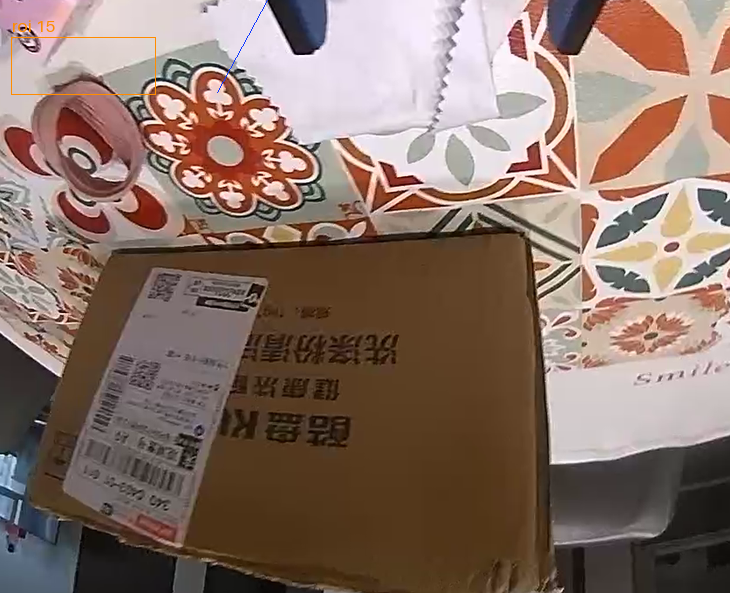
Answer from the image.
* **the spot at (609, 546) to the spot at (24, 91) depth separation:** 43.8 in
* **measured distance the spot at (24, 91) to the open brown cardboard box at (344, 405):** 7.4 in
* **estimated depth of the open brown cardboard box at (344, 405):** 7.8 in
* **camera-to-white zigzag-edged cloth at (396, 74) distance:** 6.3 in
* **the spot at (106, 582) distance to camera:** 89.6 in
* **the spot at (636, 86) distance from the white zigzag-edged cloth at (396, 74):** 3.2 in
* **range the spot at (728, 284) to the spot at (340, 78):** 9.3 in
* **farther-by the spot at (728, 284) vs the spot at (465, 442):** 2.8 in
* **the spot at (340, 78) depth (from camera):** 6.4 in
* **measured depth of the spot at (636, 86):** 6.0 in
